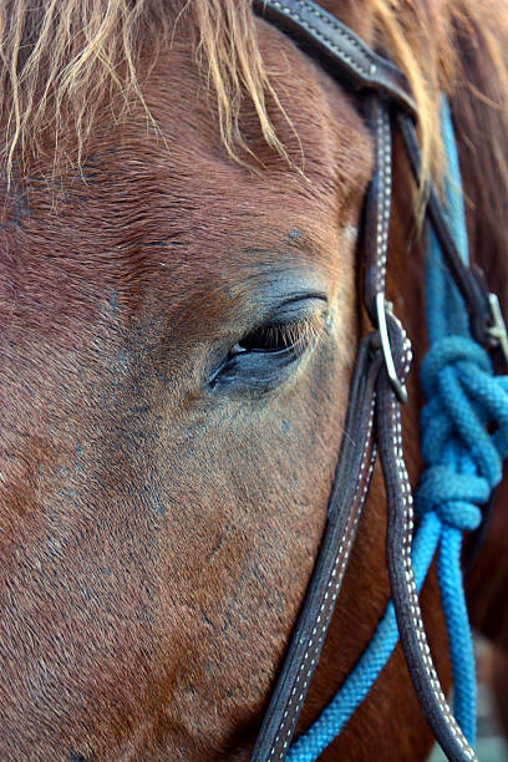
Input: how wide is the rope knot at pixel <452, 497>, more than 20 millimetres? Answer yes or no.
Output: Yes
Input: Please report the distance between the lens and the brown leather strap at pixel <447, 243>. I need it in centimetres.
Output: Approximately 57.4 centimetres
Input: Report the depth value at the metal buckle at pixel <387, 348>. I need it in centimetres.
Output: Approximately 52.1 centimetres
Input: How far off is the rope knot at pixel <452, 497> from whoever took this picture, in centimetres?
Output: Approximately 53.5 centimetres
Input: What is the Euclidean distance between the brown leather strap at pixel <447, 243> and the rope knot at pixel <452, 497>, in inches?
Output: Approximately 5.4 inches
